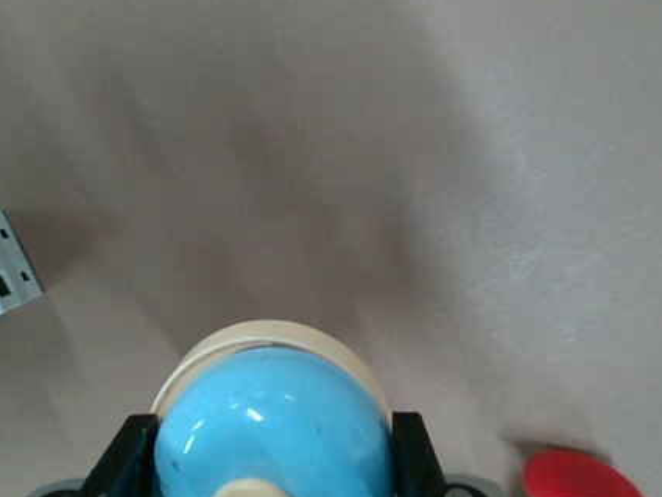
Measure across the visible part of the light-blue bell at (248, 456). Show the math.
Real span ≈ 5.3 cm
Edge pixels: (155, 459), (391, 452)
Span in the image = √((391 − 155)² + (459 − 452)²) = 236 px
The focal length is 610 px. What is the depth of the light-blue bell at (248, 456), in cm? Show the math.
Distance = focal length × real span ÷ span in the image = 610 × 5.3 ÷ 236 = 13.7 cm
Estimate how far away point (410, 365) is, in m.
0.21
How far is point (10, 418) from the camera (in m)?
0.24
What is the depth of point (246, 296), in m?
0.22
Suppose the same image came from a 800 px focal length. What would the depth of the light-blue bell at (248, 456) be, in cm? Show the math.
Distance = focal length × real span ÷ span in the image = 800 × 5.3 ÷ 236 = 18.0 cm
